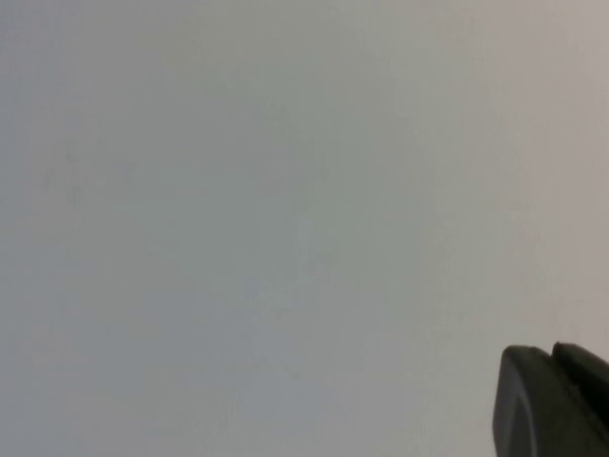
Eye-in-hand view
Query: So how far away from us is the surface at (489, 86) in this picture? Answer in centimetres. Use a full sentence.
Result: Along the camera's viewing axis, the surface at (489, 86) is 34.0 centimeters out.
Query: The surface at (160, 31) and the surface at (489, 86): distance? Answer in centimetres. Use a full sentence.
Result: The distance from the surface at (160, 31) to the surface at (489, 86) is 18.1 centimeters.
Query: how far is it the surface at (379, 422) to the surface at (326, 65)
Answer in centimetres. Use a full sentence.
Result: The distance from the surface at (379, 422) to the surface at (326, 65) is 20.1 centimeters.
